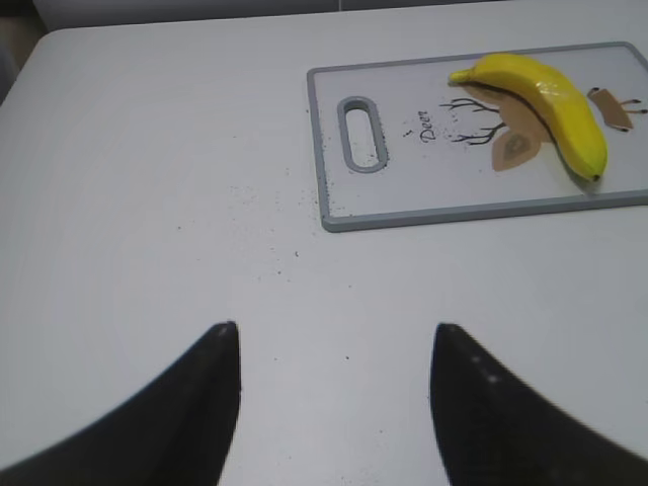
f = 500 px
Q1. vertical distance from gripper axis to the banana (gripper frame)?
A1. up by 2.0cm

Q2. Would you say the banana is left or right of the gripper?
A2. right

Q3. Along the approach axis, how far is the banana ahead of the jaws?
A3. 34.9cm

